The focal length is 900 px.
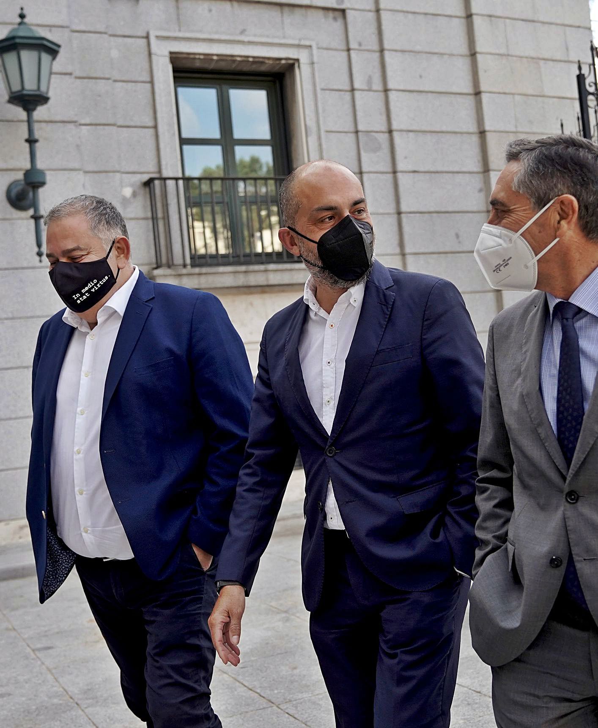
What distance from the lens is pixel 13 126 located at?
879 centimetres

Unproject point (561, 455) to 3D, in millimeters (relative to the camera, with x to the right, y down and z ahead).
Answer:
(614, 214, 2109)

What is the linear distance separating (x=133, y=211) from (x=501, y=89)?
4.97 metres

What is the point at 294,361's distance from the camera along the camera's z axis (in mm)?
2883

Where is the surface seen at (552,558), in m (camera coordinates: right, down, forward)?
(0.59, 0.45, 2.09)

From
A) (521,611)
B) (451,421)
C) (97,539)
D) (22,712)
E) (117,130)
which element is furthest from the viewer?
(117,130)

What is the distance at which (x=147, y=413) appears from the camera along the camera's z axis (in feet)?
10.6

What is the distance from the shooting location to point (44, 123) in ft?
29.5

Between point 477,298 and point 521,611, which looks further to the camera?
point 477,298

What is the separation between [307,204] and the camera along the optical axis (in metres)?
2.90

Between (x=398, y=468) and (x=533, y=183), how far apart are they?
0.92 meters

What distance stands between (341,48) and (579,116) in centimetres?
319

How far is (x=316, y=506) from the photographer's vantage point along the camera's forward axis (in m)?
2.78

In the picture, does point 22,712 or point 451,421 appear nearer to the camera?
point 451,421

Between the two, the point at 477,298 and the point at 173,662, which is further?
the point at 477,298

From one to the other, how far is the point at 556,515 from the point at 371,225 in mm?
1212

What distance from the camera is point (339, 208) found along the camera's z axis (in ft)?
9.40

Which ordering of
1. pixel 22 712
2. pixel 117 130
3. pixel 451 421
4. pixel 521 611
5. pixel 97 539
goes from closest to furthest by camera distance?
pixel 521 611 → pixel 451 421 → pixel 97 539 → pixel 22 712 → pixel 117 130

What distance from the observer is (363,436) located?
2.69 metres

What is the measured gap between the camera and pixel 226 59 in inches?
396

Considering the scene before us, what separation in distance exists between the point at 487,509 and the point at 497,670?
0.40m

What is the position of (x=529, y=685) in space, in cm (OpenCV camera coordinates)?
(56, 78, 218)

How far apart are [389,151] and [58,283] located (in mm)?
7940
